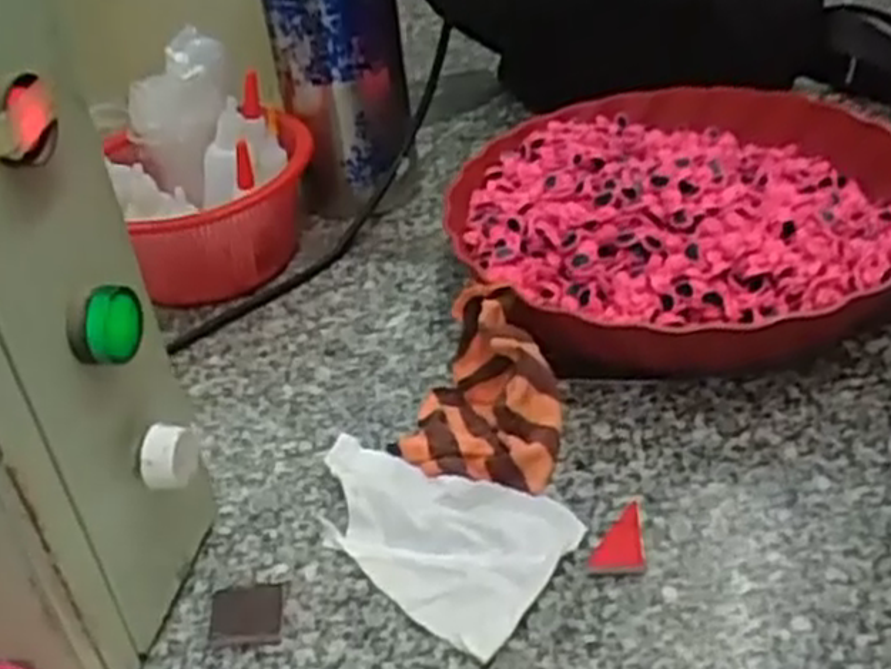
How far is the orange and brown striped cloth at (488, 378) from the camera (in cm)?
50.9
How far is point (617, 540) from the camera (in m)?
0.452
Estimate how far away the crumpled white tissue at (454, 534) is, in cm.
47.4
